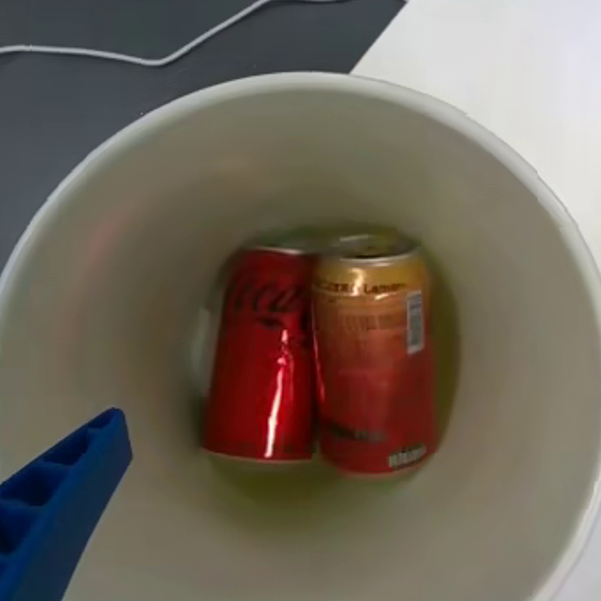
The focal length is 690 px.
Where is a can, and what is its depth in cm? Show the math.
Location: (376, 358)
Opposite edges: (367, 239), (378, 474)
Apparent size = √((378 - 367)² + (474 - 239)²) = 235 px
Actual size ≈ 12.1 cm
Depth = focal length · actual size / apparent size = 690 · 12.1 / 235 = 35.5 cm
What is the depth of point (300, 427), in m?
0.359
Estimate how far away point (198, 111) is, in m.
0.239
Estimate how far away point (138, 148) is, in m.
0.236
